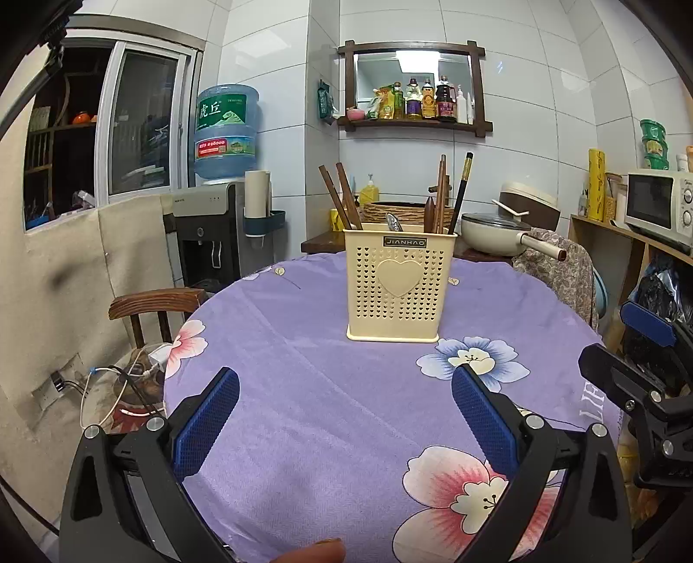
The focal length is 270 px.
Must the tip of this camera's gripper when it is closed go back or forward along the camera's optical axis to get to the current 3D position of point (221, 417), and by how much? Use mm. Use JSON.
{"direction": "back", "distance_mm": 42}

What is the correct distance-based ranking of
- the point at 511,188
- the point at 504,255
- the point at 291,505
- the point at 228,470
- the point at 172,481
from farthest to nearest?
the point at 511,188, the point at 504,255, the point at 228,470, the point at 291,505, the point at 172,481

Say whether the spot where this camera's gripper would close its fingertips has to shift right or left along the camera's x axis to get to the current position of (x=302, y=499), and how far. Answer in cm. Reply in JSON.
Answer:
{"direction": "left", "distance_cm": 3.3}

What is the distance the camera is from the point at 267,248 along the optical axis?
3.572 feet

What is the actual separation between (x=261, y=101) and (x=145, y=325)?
104.9 cm

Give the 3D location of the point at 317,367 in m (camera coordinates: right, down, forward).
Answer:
(-0.035, 0.093, 0.315)

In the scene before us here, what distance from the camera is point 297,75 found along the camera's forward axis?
0.812 meters

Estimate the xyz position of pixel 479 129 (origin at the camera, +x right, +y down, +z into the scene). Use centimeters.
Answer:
(63.4, -77.1, 97.8)

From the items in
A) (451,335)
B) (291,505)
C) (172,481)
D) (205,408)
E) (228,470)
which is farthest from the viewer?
(451,335)

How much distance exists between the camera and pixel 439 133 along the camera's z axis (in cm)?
109.3

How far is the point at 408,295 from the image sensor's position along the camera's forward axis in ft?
1.116

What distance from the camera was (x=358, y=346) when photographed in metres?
0.359

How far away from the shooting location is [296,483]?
16.8cm

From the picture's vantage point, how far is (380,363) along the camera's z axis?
0.323 m

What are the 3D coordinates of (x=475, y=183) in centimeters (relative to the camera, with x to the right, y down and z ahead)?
(64.4, -53.3, 113.2)

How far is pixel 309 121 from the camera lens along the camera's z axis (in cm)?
91.8

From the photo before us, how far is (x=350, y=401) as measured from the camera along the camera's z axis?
0.261m

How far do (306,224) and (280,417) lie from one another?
2.989ft

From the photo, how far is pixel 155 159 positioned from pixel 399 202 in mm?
1144

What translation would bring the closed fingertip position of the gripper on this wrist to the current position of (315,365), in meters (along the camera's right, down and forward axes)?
(-0.037, 0.057, 0.188)

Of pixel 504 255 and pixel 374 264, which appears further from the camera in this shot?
pixel 504 255

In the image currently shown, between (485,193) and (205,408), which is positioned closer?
(205,408)

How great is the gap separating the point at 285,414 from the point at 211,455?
0.288 ft

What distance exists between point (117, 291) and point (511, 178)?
1780 millimetres

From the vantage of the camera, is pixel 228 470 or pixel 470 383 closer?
pixel 470 383

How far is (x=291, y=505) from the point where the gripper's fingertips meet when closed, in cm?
13.3

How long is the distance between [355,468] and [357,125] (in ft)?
4.535
